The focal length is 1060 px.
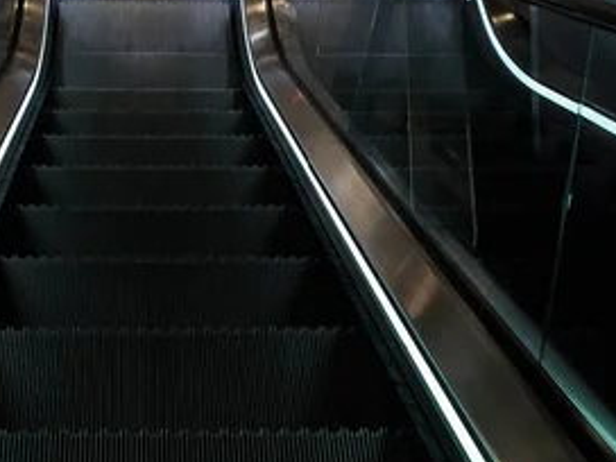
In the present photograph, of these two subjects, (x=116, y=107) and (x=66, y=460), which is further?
(x=116, y=107)

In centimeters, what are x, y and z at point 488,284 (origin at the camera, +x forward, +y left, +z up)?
(277, -45, -13)

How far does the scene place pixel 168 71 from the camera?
662 centimetres

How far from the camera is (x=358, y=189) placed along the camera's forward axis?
3638 millimetres

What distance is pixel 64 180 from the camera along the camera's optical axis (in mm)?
4281

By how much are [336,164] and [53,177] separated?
3.90ft

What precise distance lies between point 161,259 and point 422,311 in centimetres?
96

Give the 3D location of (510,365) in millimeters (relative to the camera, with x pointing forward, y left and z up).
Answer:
(2375, -428, -286)

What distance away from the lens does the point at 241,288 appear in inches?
132

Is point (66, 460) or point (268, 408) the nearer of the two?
point (66, 460)

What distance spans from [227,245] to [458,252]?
1.09m

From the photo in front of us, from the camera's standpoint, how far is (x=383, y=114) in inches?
155

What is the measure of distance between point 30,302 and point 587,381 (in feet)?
5.97

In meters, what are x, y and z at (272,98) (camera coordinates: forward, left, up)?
(5.31, 0.18, 0.66)

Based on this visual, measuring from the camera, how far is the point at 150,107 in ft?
18.5

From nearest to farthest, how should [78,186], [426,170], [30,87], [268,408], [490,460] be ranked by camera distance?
[490,460]
[268,408]
[426,170]
[78,186]
[30,87]

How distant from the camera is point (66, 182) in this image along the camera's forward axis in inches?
169

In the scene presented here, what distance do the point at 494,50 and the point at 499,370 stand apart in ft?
4.45

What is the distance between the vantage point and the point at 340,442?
237 centimetres

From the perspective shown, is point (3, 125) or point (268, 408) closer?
point (268, 408)

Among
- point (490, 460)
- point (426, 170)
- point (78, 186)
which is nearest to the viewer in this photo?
point (490, 460)

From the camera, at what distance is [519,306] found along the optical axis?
2.54m

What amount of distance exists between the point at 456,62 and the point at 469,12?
0.16m
